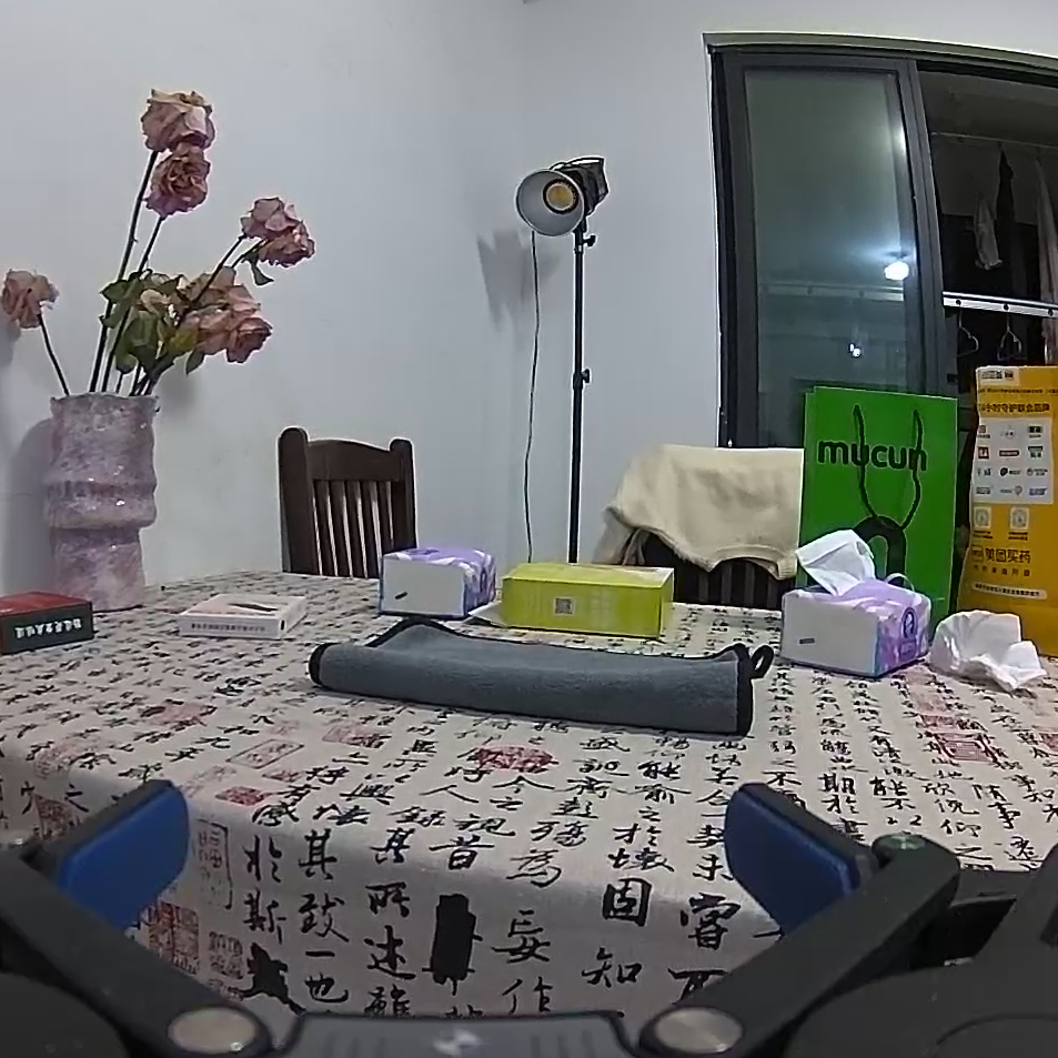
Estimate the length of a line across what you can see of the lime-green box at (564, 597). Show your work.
Physical span ≈ 17.3 cm
Edge pixels: (502, 593), (671, 604)
Span in pixels = √((671 - 502)² + (604 - 593)²) = 169 px
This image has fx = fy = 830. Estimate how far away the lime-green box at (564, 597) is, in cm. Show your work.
Distance from the camera = focal length · physical span / span in pixels = 830 · 17.3 / 169 = 85.0 cm
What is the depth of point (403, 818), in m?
0.356
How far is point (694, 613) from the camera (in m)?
0.980
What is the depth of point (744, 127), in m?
2.189
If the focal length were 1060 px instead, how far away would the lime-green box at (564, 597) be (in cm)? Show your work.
Distance from the camera = focal length · physical span / span in pixels = 1060 · 17.3 / 169 = 108.5 cm
